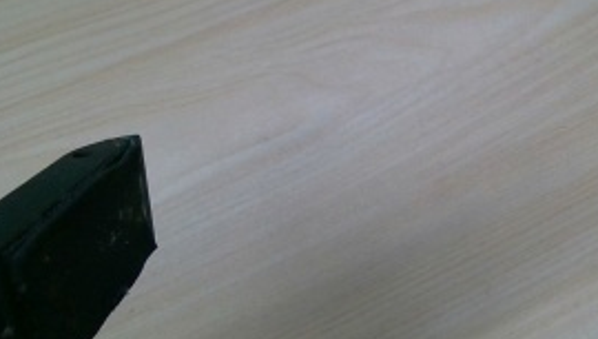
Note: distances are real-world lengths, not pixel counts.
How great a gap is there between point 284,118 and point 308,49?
0.110 ft

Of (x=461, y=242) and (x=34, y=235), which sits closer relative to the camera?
(x=34, y=235)

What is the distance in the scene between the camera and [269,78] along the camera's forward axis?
7.91 inches

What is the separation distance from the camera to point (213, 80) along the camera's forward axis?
20.3 centimetres

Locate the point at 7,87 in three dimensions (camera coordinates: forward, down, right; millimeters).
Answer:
(212, -34, -120)

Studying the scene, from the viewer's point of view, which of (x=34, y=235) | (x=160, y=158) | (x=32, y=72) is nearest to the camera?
(x=34, y=235)

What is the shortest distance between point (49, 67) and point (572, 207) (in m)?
0.218

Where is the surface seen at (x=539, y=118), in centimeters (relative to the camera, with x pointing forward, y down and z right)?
(18.2, -2.0, 9.6)

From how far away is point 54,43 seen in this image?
0.217 meters

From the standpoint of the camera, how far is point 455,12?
0.665ft

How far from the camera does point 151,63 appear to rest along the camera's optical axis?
20.9 centimetres

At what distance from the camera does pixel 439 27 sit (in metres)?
0.201

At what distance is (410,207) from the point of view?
176 mm

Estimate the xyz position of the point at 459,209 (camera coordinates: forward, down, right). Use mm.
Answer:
(173, 15, 59)

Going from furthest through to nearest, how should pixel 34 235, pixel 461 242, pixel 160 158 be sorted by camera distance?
pixel 160 158, pixel 461 242, pixel 34 235

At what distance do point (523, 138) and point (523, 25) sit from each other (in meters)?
0.054

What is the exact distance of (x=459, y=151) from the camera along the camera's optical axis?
7.12 inches

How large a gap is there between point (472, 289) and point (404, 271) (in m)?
0.025

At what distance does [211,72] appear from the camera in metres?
0.205

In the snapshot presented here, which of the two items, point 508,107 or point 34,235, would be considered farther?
point 508,107

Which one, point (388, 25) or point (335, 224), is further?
point (388, 25)

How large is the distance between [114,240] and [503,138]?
0.149m

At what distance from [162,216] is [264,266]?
43mm
